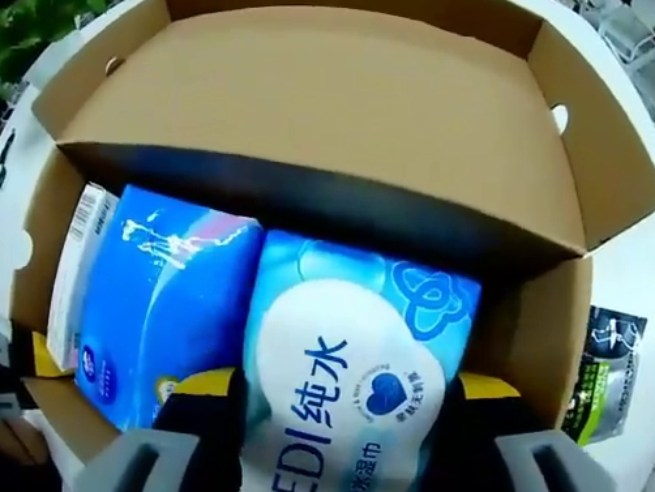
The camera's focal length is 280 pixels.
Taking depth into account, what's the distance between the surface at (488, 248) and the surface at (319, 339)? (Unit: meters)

Approx. 0.069 m

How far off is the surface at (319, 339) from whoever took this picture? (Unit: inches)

Approx. 3.6 in

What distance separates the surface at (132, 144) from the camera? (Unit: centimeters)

Approx. 9.2 cm

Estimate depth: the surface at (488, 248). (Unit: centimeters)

Approx. 8.8 cm

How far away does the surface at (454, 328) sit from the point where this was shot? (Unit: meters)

Approx. 0.091 m

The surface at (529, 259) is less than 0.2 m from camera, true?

Yes

